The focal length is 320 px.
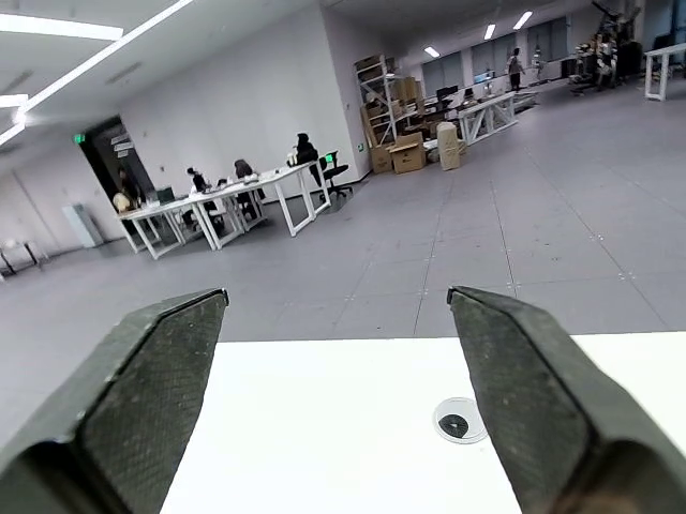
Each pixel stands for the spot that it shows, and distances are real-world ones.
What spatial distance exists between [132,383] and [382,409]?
337mm

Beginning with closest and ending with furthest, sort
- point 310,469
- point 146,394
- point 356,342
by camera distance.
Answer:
point 146,394
point 310,469
point 356,342

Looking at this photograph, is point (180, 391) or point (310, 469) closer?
point (180, 391)

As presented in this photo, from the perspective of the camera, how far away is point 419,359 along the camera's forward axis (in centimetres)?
40.8

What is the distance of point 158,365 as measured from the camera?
0.220 feet

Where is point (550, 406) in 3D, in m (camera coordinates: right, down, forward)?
(0.037, 0.023, 0.058)

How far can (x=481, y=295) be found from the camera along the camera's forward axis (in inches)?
3.35

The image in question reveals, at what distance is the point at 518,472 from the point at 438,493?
0.254 meters

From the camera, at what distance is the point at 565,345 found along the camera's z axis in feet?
0.202

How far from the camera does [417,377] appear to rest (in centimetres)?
38.6

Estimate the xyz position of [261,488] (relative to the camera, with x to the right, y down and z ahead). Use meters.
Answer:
(-0.078, 0.207, 0.318)

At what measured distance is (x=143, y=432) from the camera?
0.062m

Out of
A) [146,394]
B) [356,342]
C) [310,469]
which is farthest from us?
[356,342]

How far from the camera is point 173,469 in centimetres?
7.1

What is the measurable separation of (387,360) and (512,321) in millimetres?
366

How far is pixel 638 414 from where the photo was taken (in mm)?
50

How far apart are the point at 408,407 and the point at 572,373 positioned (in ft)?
1.065

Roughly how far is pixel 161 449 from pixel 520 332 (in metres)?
0.077

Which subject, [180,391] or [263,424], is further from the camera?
[263,424]

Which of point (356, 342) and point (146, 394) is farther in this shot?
point (356, 342)

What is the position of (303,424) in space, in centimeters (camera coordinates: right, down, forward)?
(-4.2, 16.8, 37.1)

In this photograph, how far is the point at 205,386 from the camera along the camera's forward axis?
0.088 meters

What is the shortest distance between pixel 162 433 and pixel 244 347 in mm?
484
